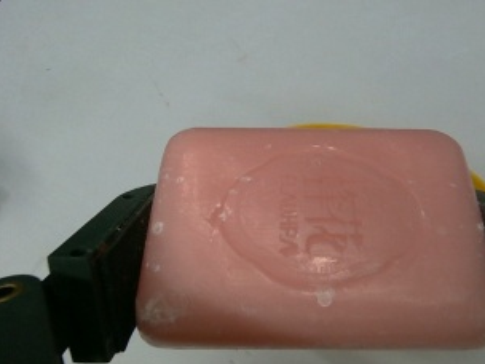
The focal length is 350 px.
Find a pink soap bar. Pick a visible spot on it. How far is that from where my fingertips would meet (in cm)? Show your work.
Where the fingertips would meet: at (304, 218), depth: about 11.2 cm
Pink soap bar: at (318, 246), depth: about 7.5 cm
Forward = object depth - fingertip depth = 7.5 - 11.2 = -3.7 cm
Right of the fingertips: about 0.0 cm
Down from the fingertips: about 0.3 cm
Straight-line distance = sqrt(forward^2 + right^2 + down^2) = sqrt((-3.7)^2 + 0.0^2 + 0.3^2) = 3.7 cm
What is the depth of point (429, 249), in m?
0.075
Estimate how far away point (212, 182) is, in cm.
8.2
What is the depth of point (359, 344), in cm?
7.1
